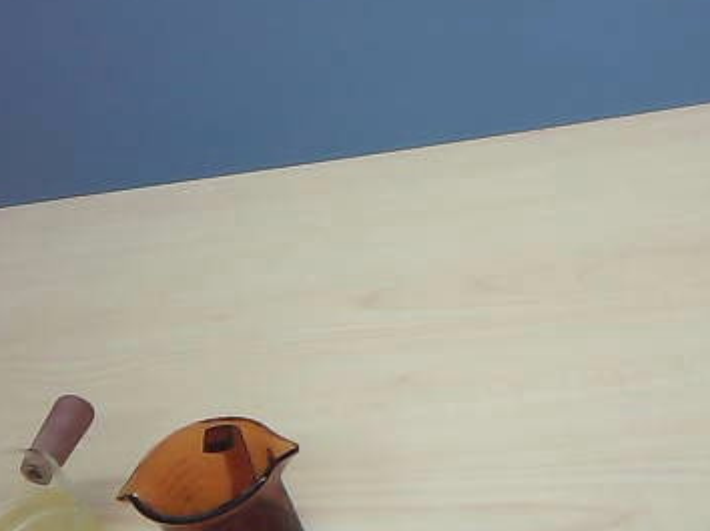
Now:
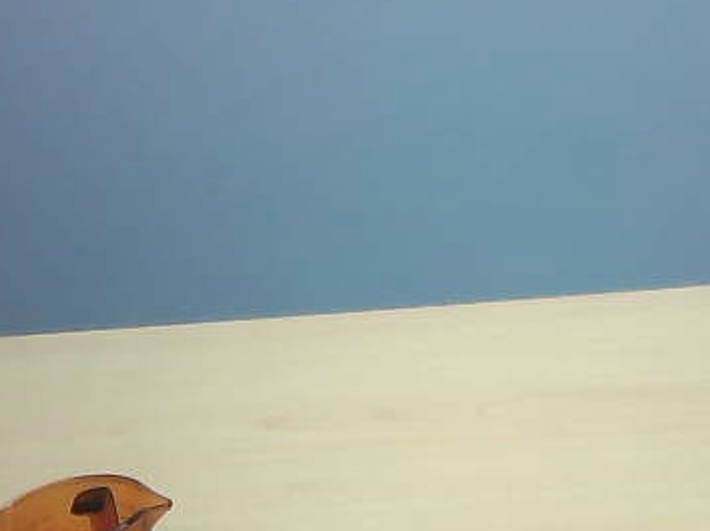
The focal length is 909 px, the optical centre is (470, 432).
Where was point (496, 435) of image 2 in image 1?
[602, 309]
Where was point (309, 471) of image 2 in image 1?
[415, 361]
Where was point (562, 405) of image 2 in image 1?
[669, 266]
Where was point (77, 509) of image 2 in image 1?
[209, 449]
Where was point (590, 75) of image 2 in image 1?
out of view
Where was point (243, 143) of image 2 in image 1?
out of view
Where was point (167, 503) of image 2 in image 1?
[294, 448]
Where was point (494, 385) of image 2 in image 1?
[594, 242]
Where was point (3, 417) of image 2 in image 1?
[105, 301]
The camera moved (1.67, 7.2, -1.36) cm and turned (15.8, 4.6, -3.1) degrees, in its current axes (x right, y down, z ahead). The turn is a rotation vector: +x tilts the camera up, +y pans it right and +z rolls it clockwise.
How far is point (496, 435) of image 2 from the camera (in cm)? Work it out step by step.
Match in image 1: (602, 309)
Lens distortion: small
With the camera's turn undone = (602, 309) rotated by (-15.8, -4.6, 3.1) degrees = (528, 567)
Disparity in y = 567 − 435 = 132 px
Pixels from centre = 567 − 432 = 135 px
Depth = (focal length × move down − pixels from centre × move ahead) ÷ disparity = (909 × 7.2 − 135 × (-1.36)) ÷ 132 = (6544.8 − (-183.6)) ÷ 132 = 6728.4 ÷ 132 = 51.0 cm
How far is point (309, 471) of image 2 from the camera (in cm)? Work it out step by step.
Match in image 1: (415, 361)
Lens distortion: small
With the camera's turn undone = (415, 361) rotated by (-15.8, -4.6, 3.1) degrees = (336, 610)
Disparity in y = 610 − 471 = 139 px
Pixels from centre = 610 − 432 = 178 px
Depth = (focal length × move down − pixels from centre × move ahead) ÷ disparity = (909 × 7.2 − 178 × (-1.36)) ÷ 139 = (6544.8 − (-242.08)) ÷ 139 = 6786.88 ÷ 139 = 48.8 cm
